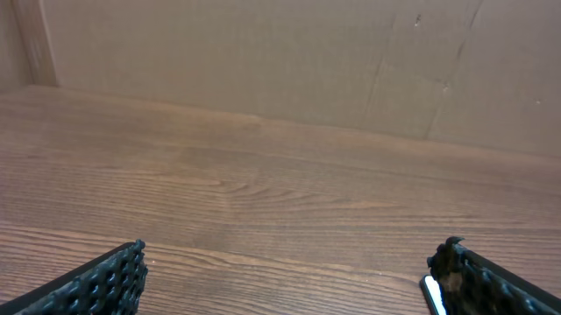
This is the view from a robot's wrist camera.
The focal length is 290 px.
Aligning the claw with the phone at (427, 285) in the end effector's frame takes 15cm right and 17cm down.
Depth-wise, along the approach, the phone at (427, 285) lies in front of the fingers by 13cm.
